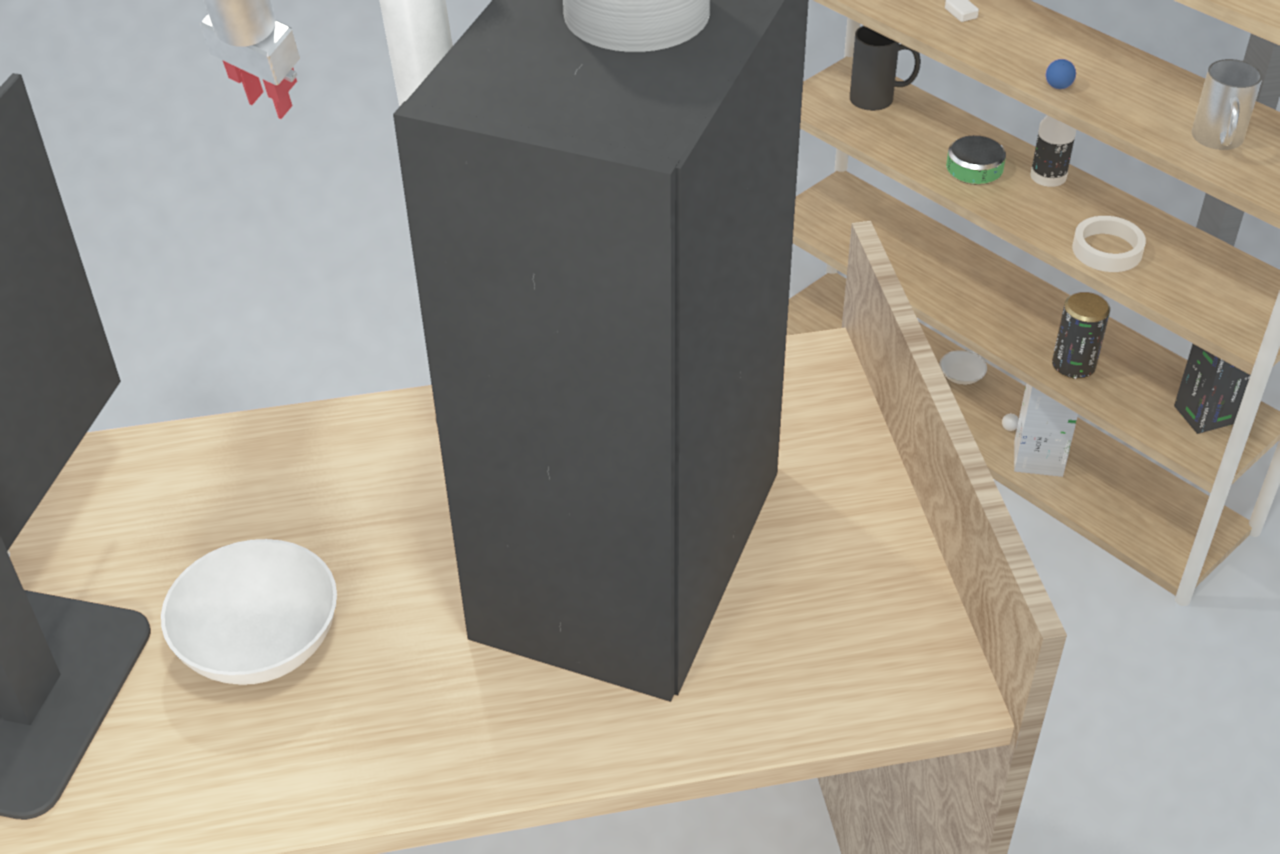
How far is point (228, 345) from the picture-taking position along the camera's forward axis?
290.8cm

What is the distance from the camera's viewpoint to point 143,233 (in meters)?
3.141

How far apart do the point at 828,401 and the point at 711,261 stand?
0.548 m

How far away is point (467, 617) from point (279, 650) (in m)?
0.172

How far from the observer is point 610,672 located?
1422mm

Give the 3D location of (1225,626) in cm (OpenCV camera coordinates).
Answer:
(87.0, 29.6, 243.2)

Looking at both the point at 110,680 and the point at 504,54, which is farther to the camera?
the point at 110,680

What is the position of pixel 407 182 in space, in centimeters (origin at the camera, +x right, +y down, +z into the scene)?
(-15.8, -16.6, 111.4)

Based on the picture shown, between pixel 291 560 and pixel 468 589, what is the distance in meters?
0.185

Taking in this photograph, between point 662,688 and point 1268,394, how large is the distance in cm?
175.1

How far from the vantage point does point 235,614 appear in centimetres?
148.7

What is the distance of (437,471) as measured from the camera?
161.9 centimetres

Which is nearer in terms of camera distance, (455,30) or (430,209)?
(430,209)

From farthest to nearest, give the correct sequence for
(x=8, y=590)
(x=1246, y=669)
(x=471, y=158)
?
(x=1246, y=669)
(x=8, y=590)
(x=471, y=158)

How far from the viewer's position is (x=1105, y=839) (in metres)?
2.181

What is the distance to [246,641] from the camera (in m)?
1.467

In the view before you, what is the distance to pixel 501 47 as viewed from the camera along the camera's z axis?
1134 millimetres
